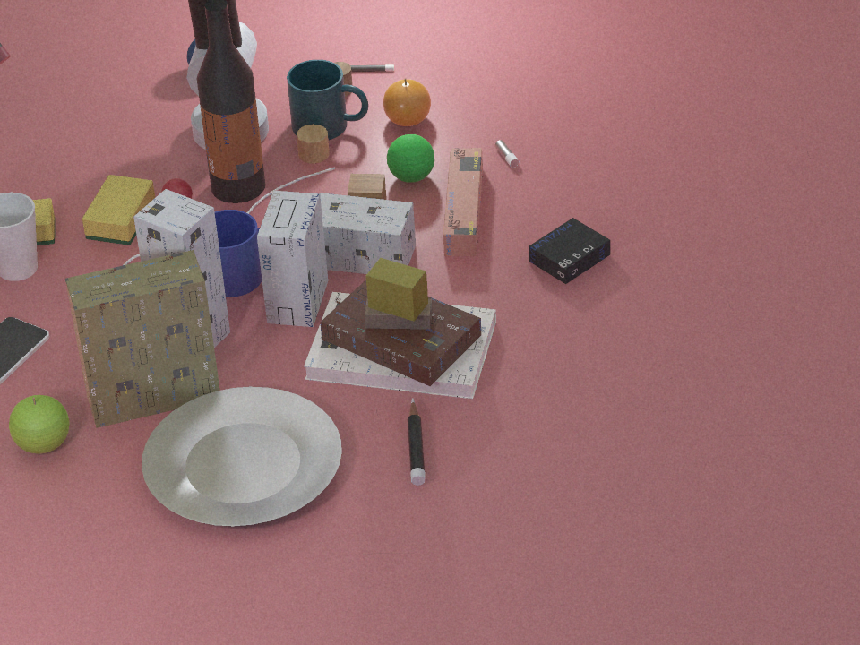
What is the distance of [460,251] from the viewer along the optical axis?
10.720ft

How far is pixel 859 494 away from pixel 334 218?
31.15 inches

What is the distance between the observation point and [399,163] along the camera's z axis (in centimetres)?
336.0

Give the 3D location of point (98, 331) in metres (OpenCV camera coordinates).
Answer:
(-0.400, 0.010, 2.954)

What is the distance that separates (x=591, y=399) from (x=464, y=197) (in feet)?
1.323

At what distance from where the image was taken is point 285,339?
316.3cm

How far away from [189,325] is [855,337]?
845 mm

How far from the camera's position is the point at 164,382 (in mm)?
3035

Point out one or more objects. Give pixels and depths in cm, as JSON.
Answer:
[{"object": "sponge", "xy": [117, 209], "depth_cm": 332.7}, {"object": "marker", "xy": [416, 446], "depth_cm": 297.4}]

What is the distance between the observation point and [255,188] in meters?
3.382

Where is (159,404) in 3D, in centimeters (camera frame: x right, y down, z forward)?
(-33.7, 10.2, 305.6)

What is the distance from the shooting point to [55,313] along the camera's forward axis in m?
3.222

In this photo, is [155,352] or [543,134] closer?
[155,352]

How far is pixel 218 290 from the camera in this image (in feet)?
10.223

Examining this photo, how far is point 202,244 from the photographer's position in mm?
3048

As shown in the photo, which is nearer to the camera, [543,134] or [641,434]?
[641,434]

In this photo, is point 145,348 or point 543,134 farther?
point 543,134

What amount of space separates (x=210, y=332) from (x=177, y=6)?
91.4cm
